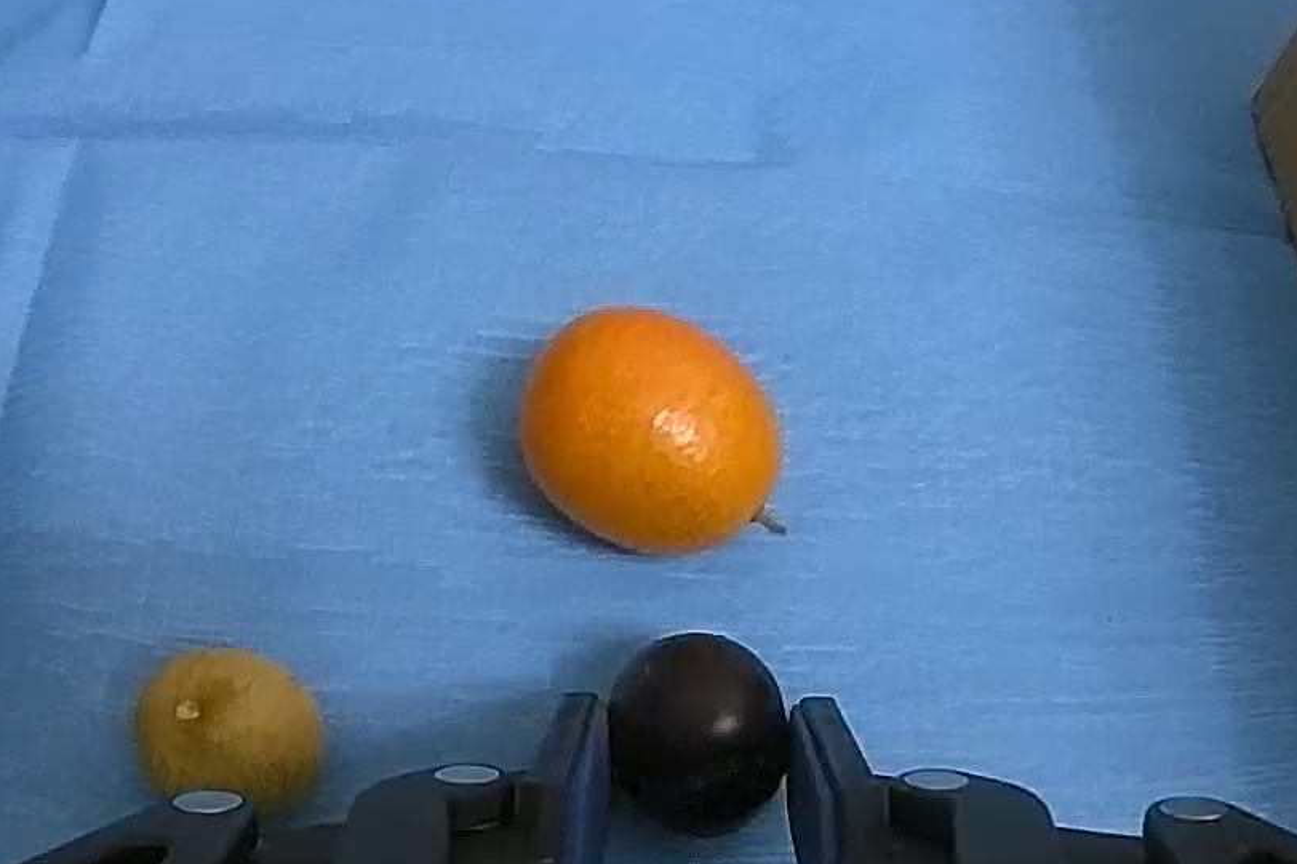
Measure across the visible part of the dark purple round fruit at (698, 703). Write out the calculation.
True size ≈ 2.6 cm
Endpoints: (698, 632), (698, 834)
Apparent size = 834 − 632 = 202 px
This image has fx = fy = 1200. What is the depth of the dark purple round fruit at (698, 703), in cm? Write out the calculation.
Distance = focal length × true size ÷ apparent size = 1200 × 2.6 ÷ 202 = 15.4 cm
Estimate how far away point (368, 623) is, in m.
0.179
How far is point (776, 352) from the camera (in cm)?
21.4
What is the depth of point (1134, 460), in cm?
21.7
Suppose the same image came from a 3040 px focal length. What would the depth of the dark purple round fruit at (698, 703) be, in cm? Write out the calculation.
Distance = focal length × true size ÷ apparent size = 3040 × 2.6 ÷ 202 = 39.1 cm
